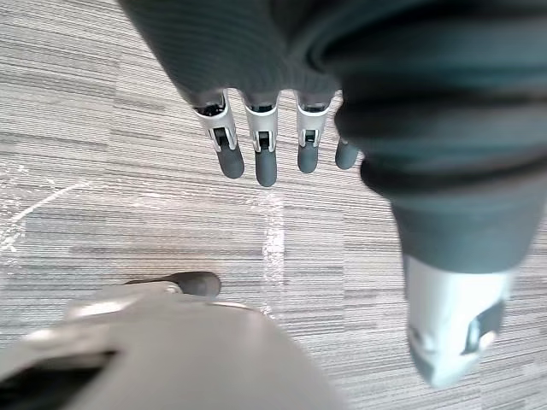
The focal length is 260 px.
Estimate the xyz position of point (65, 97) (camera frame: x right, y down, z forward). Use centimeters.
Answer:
(-39.5, -20.9, 46.8)

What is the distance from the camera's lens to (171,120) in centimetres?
52.6

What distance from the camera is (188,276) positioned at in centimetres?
50.9

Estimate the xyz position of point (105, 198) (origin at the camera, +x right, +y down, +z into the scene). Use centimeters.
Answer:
(-32.7, -2.5, 47.8)

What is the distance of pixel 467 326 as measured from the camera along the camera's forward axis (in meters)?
0.07

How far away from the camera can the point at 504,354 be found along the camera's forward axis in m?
0.86

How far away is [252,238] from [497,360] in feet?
3.01

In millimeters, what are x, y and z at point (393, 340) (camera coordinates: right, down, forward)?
(297, 342, 688)

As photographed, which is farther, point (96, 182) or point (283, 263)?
point (283, 263)

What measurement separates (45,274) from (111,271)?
3.92 inches

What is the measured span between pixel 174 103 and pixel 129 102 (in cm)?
8.2

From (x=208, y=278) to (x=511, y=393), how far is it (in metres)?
1.09

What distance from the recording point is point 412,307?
0.08 metres

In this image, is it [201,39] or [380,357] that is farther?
[380,357]

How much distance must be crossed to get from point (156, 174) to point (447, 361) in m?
0.54

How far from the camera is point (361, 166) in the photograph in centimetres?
6.9

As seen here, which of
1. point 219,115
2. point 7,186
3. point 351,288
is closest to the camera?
point 219,115

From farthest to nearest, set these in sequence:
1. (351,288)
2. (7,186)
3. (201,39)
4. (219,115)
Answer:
1. (351,288)
2. (7,186)
3. (219,115)
4. (201,39)

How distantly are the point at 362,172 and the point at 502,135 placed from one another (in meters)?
0.03

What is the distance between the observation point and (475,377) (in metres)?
0.79

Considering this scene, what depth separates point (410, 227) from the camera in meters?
0.06

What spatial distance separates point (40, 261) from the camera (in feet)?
1.45

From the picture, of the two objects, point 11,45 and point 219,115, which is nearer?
point 219,115
